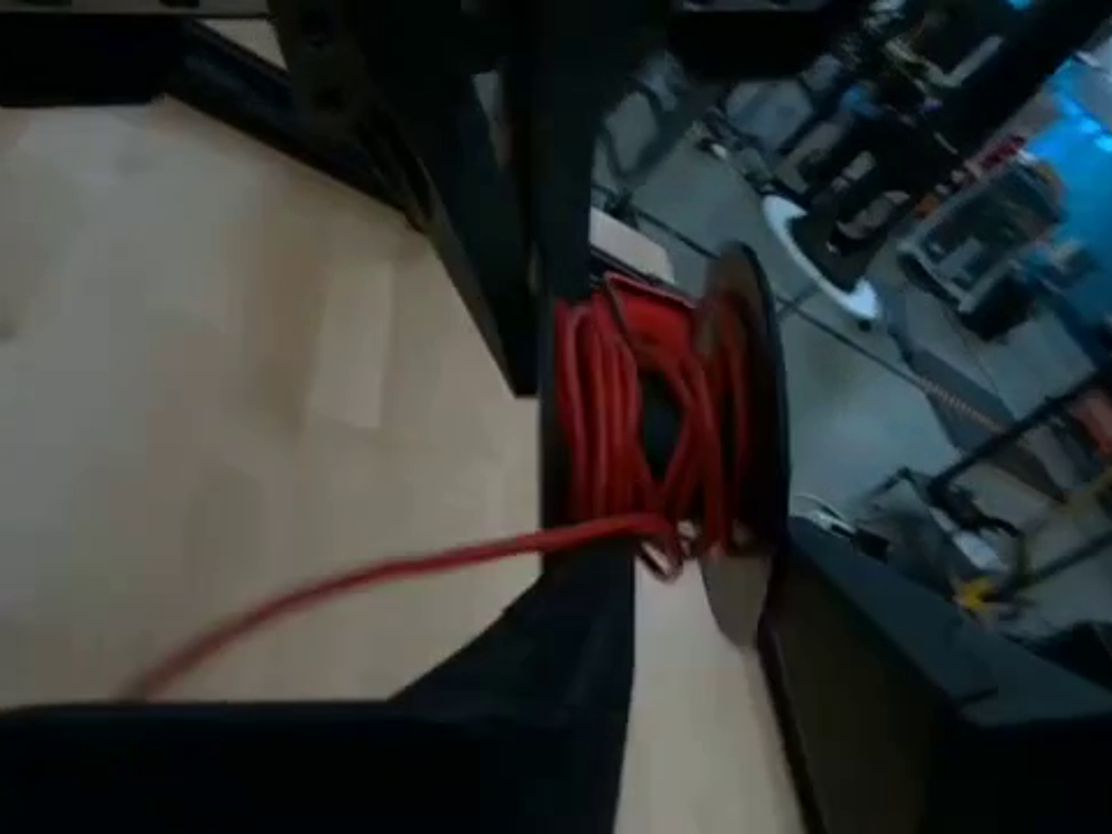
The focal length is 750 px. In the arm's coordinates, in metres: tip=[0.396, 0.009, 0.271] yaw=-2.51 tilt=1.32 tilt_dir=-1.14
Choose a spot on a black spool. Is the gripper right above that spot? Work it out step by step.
Black spool: at (733, 429)
Where the gripper would land: (706, 548)
Offset right in the image ≈ -0.004 m
Offset up in the image ≈ 0.013 m
Image right, in the arm's axes = (cos(yaw), sin(yaw)) = (cos(-2.51), sin(-2.51)) = (-0.807, -0.590)
Image up, in the arm's axes = (-sin(yaw), cos(yaw)) = (0.590, -0.807)
Move = offset right * image right + offset up * image up = -0.004 * (-0.807, -0.590) + 0.013 * (0.590, -0.807) = (0.011, -0.008) m
New position = tip + move = (0.396, 0.009) + (0.011, -0.008) = (0.407, 0.001) m
Distance to move = sqrt(0.011^2 + (-0.008)^2) = 0.014 m
Lined up (within 0.02 m)? 0.014 < 0.02, so yes
